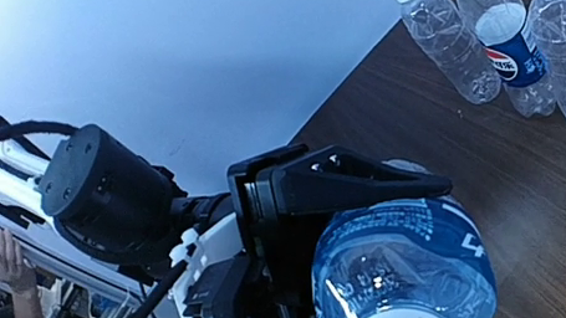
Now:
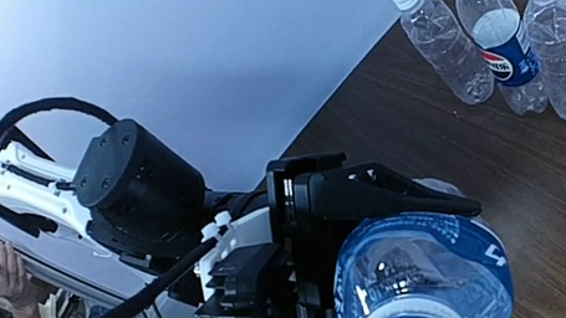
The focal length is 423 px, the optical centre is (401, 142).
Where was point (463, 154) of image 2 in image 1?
[465, 157]
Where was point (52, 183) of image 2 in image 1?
[31, 178]
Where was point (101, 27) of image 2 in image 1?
[100, 17]
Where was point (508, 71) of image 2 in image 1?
[512, 70]
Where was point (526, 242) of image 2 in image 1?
[525, 255]
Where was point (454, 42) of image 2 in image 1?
[457, 38]
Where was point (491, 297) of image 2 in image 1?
moved
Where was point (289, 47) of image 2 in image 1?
[293, 39]
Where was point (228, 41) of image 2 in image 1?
[229, 32]
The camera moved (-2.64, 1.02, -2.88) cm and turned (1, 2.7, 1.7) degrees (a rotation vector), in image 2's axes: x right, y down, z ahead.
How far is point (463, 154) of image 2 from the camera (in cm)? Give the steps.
In image 1: (465, 157)
Lens distortion: small
With the camera's turn undone = (465, 157) rotated by (-1, -2.7, -1.7) degrees = (445, 163)
Parallax in x = 445 - 463 = -18 px
Pixels from centre = 445 - 401 = 44 px
Depth = (focal length × move right - pixels from centre × move ahead) / parallax = (423 × (-2.64) - 44 × (-2.88)) / (-18) = (-1116.72 - (-126.72)) / (-18) = -990 / (-18) = 55.0 cm
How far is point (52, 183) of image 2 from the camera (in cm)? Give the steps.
In image 1: (31, 178)
Lens distortion: too large to triangulate
Depth ≈ 27.4 cm
